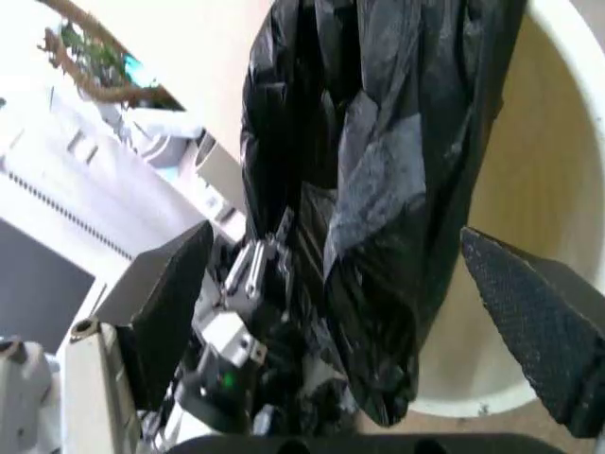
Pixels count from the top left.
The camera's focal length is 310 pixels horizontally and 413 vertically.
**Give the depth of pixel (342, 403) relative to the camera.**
30.1 inches

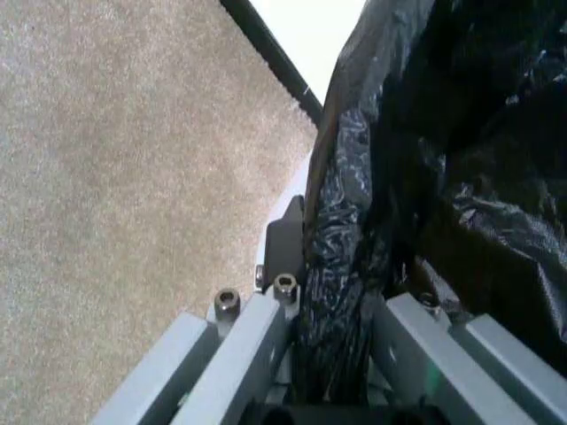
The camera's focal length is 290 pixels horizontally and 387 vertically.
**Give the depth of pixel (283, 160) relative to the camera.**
26.4 inches

